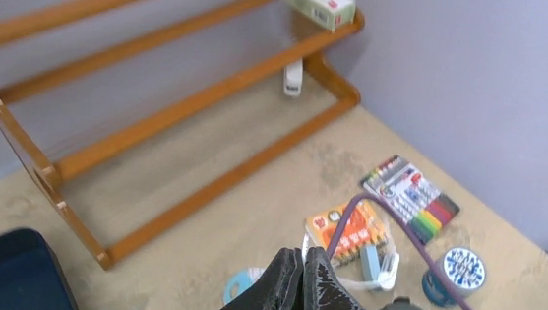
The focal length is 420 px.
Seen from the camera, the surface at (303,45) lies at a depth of 24.2 in.
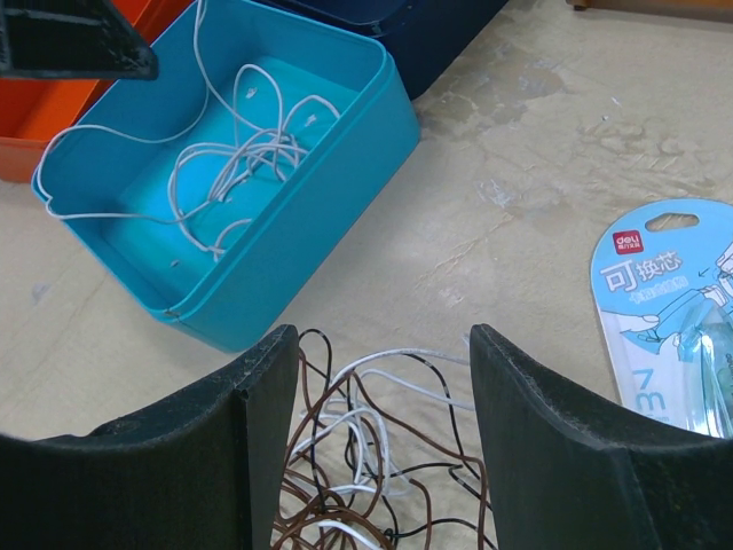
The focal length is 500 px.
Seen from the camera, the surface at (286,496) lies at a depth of 9.3 in.
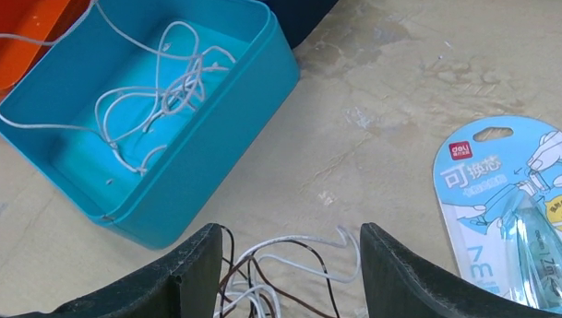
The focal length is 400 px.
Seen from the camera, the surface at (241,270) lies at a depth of 10.0 in.
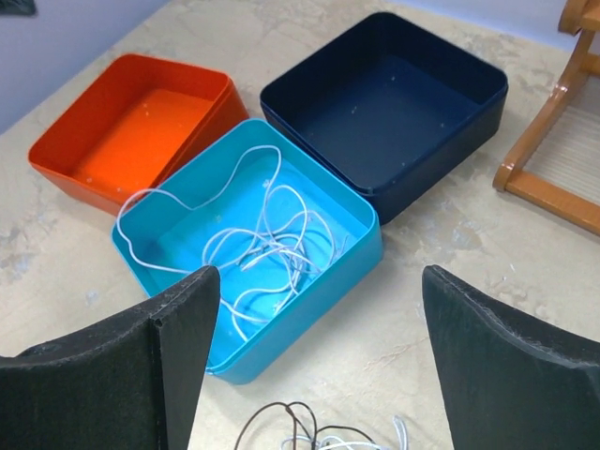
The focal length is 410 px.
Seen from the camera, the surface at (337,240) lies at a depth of 15.1 in.
